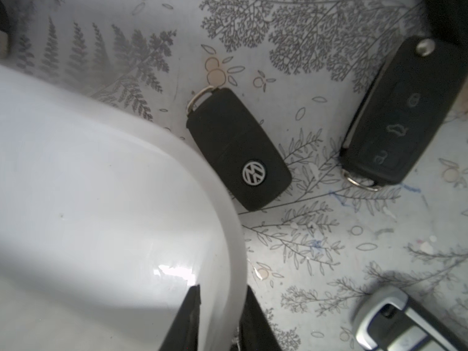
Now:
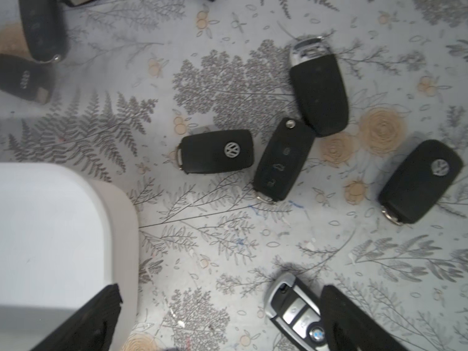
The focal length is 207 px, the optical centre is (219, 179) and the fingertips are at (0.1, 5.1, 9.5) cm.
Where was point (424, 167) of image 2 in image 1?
out of view
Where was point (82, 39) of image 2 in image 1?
out of view
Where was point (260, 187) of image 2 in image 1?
[356, 164]
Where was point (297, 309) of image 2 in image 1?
[412, 341]
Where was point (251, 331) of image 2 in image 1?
out of view
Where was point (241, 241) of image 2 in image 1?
[317, 244]
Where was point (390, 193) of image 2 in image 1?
out of view
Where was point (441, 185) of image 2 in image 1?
out of view
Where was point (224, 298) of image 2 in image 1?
[292, 317]
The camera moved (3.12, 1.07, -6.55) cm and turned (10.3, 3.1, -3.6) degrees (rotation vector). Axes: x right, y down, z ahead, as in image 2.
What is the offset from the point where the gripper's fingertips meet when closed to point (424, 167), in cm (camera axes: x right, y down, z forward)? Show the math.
Same point in image 1: out of view, so can't triangulate
Estimated depth: about 16.4 cm
Right of the camera: about 16.3 cm
Down from the camera: about -0.8 cm
Offset = (right, down, depth) - fingertips = (16.3, -0.8, 16.4) - (0.1, 5.1, 9.5) = (16.2, -5.9, 6.9) cm
Between the fingers? no
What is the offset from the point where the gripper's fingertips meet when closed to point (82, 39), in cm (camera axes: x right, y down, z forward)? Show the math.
Same point in image 1: out of view, so can't triangulate
Estimated depth: about 20.8 cm
Right of the camera: about -13.8 cm
Down from the camera: about -13.1 cm
Offset = (right, down, depth) - fingertips = (-13.8, -13.1, 20.8) - (0.1, 5.1, 9.5) = (-13.9, -18.2, 11.3) cm
Between the fingers? no
